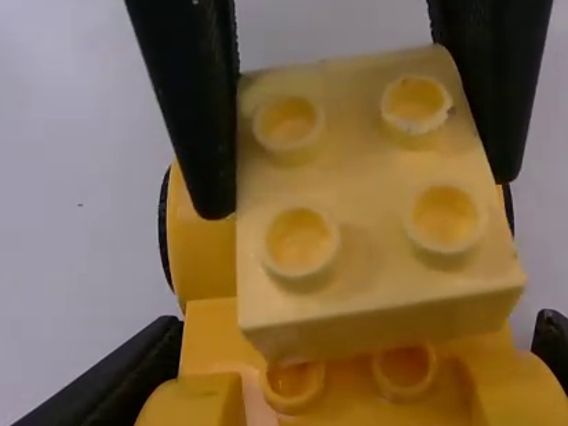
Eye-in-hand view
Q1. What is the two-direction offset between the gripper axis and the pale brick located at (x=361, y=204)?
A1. Right by 0.0 cm, up by 3.5 cm.

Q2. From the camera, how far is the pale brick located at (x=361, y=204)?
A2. 7.0 cm.

